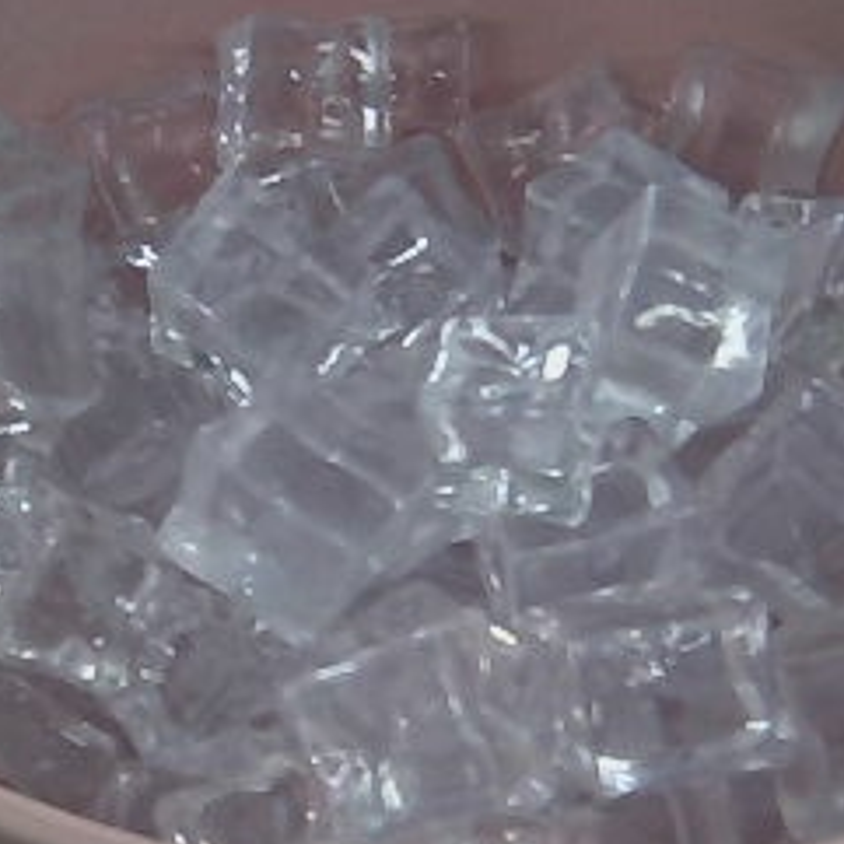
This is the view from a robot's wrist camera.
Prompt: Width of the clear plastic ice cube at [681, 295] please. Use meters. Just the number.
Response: 0.024

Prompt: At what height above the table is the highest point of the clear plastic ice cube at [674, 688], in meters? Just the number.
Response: 0.066

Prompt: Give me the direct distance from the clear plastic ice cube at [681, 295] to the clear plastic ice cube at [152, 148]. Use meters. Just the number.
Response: 0.094

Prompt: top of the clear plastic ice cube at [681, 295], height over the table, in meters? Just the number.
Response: 0.079

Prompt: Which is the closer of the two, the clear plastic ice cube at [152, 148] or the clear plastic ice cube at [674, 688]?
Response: clear plastic ice cube at [674, 688]

